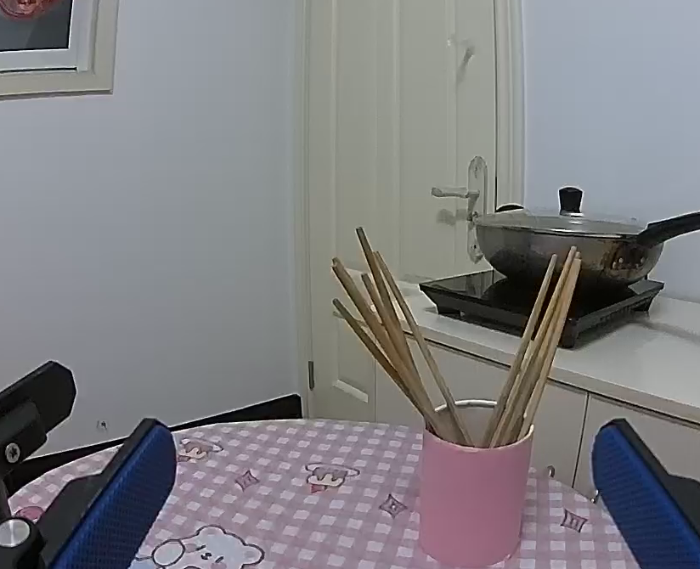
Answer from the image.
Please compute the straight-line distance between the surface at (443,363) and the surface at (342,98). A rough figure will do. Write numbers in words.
four feet
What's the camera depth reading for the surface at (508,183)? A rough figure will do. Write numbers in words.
four feet
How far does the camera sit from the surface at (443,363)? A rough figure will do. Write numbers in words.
two feet
